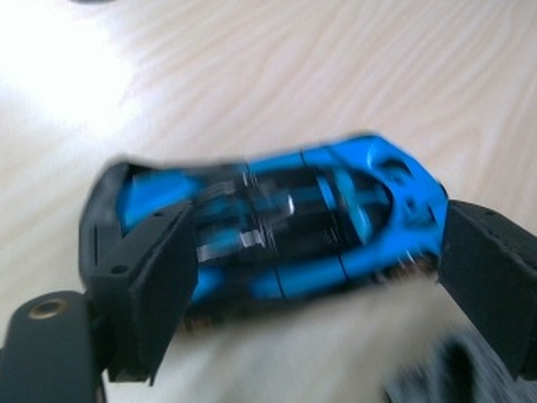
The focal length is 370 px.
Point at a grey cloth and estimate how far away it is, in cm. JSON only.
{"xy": [465, 376], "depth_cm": 13.9}
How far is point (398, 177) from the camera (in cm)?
16.1
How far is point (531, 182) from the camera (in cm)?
19.6
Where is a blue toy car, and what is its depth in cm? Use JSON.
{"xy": [319, 214], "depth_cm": 14.2}
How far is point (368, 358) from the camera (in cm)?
14.4
